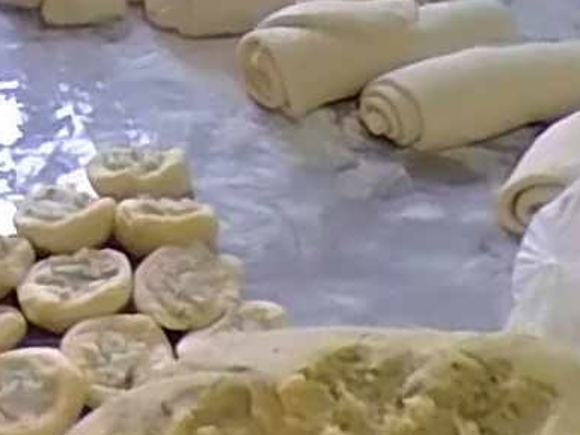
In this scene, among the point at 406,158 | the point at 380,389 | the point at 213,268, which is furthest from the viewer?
the point at 406,158

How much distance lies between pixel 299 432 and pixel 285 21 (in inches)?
14.00

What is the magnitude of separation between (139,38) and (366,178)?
0.20 meters

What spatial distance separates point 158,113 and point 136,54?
64 millimetres

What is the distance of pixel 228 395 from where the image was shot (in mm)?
350

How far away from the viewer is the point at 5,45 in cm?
66.3

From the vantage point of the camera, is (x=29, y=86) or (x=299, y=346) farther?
(x=29, y=86)

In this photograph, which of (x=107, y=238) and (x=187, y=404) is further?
(x=107, y=238)

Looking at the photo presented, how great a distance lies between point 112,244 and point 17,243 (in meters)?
0.05

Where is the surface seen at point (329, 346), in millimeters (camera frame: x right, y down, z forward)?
(14, 46, 355)

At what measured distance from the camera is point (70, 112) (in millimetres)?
620

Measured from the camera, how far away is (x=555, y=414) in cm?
32.4

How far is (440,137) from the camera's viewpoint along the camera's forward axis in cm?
63.6

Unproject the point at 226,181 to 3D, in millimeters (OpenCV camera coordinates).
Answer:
(-37, -21, 590)

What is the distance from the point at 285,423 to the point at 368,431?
2.8 cm

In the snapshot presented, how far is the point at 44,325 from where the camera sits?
1.547 ft

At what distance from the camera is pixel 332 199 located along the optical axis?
0.58 m

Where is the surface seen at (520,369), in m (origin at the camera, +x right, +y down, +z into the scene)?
(0.077, 0.051, 0.332)

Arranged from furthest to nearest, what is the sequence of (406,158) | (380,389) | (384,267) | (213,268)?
1. (406,158)
2. (384,267)
3. (213,268)
4. (380,389)

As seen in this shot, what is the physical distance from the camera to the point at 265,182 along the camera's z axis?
1.927 feet

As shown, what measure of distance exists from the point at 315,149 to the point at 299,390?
29.1 cm

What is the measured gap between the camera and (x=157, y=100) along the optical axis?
63.7 cm
